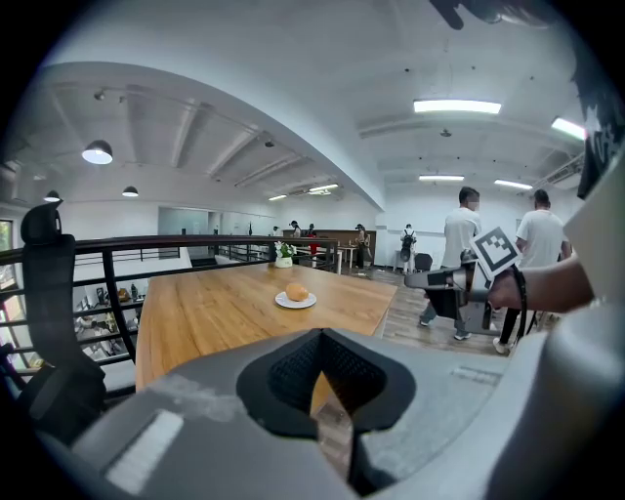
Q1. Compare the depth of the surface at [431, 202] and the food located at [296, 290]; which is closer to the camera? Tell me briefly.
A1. The closer one is the food located at [296, 290].

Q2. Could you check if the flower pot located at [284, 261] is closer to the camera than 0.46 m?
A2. No

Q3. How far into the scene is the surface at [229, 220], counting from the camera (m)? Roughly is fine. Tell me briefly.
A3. It's roughly 5.9 m from the lens.

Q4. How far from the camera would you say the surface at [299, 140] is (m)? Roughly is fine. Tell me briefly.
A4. Somewhere near 1.5 m.

